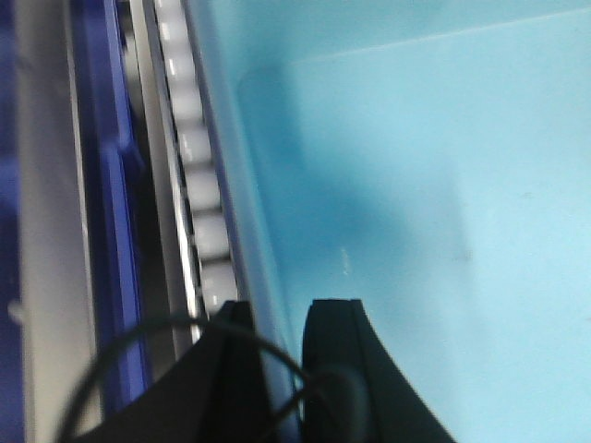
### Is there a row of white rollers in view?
Yes, a row of white rollers.

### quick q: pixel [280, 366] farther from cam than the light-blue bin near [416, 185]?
No.

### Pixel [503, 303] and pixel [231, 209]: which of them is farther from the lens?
Pixel [231, 209].

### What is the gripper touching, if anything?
The dark gripper tips appear to be at the rim of a light-blue bin.

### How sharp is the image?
The image is soft and blurry, especially the dark parts at the bottom.

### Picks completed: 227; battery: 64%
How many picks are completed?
227 picks have been completed.

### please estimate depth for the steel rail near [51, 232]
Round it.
24 centimetres.

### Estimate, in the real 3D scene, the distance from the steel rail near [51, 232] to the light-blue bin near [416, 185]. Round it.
19 centimetres.

